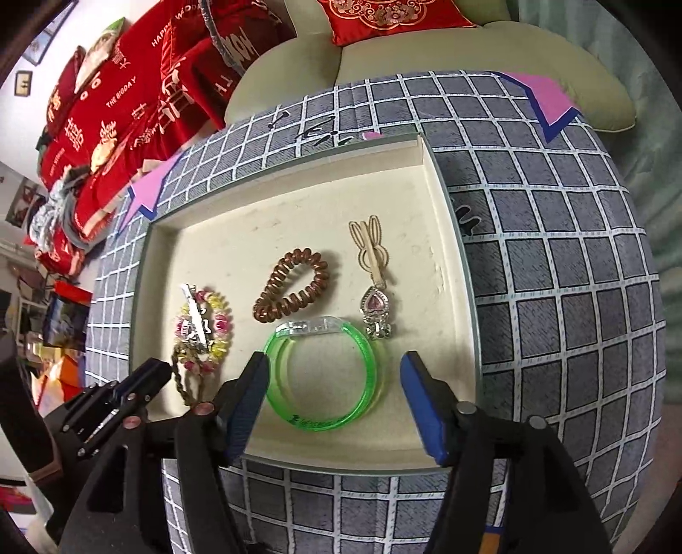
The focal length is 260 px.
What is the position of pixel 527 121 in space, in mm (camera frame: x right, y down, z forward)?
(190, -166, 162)

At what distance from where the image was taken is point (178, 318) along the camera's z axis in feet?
0.731

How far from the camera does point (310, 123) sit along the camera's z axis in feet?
0.783

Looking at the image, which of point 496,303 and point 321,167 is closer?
point 496,303

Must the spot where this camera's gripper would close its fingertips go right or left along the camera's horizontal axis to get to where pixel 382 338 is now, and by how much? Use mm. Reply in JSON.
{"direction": "right", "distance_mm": 29}

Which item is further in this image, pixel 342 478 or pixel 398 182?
pixel 398 182

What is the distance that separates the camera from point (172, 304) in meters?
0.231

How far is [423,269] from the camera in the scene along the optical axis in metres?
0.164

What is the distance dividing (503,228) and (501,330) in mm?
72

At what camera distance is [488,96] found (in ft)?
0.598

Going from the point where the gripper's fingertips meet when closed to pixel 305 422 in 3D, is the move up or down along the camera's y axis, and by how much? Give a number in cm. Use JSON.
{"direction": "down", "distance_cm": 4.8}

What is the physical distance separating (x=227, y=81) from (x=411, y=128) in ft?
2.055

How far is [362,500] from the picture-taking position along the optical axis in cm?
13.6

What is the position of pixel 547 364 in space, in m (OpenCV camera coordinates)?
(0.137, 0.047, 0.123)

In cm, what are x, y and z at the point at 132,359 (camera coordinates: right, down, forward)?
(-20.2, 6.8, 19.9)

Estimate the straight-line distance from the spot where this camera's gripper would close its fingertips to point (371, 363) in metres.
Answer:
0.032

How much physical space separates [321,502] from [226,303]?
0.574 feet

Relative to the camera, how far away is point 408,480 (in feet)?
0.433

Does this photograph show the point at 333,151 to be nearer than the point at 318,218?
Yes

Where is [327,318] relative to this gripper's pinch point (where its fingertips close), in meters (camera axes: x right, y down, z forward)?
(-0.005, -0.019, 0.035)

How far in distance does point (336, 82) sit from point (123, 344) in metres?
0.580

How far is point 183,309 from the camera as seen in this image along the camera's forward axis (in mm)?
216

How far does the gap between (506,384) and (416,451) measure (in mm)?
70

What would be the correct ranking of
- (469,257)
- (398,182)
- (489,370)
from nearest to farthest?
(489,370) → (469,257) → (398,182)

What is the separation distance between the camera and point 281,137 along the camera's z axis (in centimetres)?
24.6

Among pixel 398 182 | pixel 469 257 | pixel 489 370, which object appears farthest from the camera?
pixel 398 182

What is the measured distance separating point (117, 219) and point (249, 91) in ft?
1.238
